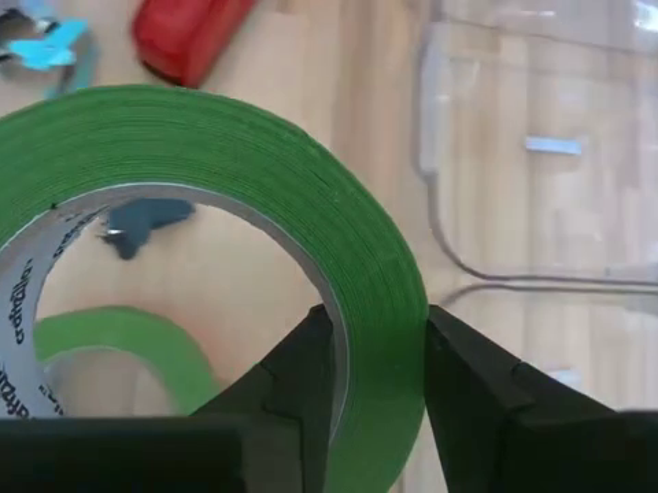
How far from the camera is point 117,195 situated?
0.09 meters

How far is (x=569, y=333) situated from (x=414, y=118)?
18.9cm

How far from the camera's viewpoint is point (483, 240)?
30.9 centimetres

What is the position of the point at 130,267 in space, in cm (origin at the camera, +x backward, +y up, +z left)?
(-27.4, -1.3, 12.1)

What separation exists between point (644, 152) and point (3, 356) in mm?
401

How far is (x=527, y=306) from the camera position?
311mm

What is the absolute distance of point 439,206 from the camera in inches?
12.03

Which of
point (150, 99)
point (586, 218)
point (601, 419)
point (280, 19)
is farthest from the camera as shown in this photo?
point (586, 218)

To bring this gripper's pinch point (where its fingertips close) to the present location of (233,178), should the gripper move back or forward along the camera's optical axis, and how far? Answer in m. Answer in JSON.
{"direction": "back", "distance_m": 0.018}

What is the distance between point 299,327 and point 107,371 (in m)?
0.23

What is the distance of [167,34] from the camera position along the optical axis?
0.25 meters

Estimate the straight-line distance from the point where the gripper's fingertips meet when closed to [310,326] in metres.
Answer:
0.03

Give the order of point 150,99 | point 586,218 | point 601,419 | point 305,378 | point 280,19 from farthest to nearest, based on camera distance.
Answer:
point 586,218
point 280,19
point 150,99
point 305,378
point 601,419

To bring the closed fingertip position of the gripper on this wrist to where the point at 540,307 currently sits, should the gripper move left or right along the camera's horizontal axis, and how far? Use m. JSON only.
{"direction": "right", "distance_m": 0.139}

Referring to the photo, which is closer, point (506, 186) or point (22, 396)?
point (22, 396)

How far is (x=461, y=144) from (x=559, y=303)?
13.4 cm

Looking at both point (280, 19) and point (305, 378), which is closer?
point (305, 378)

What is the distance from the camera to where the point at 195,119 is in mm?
89

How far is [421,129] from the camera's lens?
307mm

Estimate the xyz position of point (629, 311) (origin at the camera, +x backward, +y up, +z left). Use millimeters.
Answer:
(-323, -48, -224)

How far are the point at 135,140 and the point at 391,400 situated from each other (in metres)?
0.08

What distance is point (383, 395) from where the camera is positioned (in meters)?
0.10

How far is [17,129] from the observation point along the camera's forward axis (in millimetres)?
87

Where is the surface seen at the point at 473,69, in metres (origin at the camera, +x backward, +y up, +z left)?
(-0.315, 0.127, -0.103)

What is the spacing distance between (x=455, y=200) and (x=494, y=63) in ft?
0.34

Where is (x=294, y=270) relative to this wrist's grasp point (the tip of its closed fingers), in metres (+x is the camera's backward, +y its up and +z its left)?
(-0.180, 0.004, 0.035)

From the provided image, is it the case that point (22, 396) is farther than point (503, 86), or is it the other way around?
point (503, 86)
